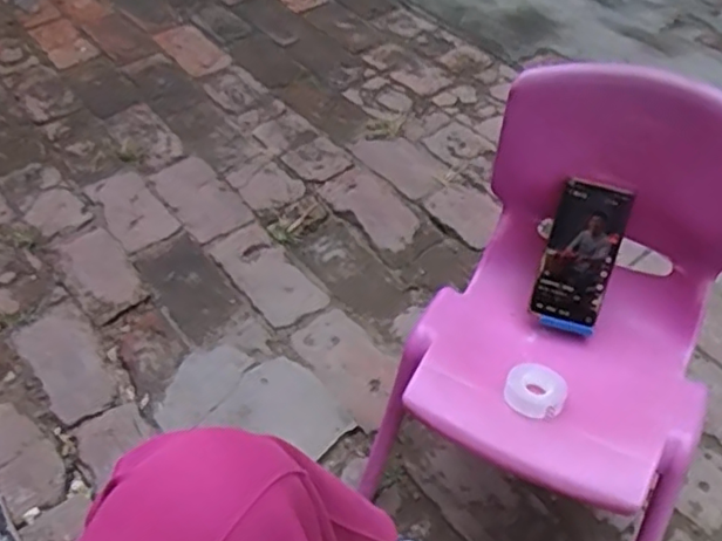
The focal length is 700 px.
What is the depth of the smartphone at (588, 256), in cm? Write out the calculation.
Opposite edges: (602, 184), (558, 329)
Physical size parallel to the image plane ~ 16.7 cm
Size in pixels = sqrt((602 - 558)**2 + (329 - 184)**2) = 152 px
Depth = focal length * physical size / size in pixels = 700 * 16.7 / 152 = 76.9 cm
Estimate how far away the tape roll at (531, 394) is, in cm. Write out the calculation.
Opposite edges: (503, 390), (567, 390)
Physical size parallel to the image plane ~ 6.6 cm
Size in pixels = 567 - 503 = 64 px
Depth = focal length * physical size / size in pixels = 700 * 6.6 / 64 = 72.2 cm
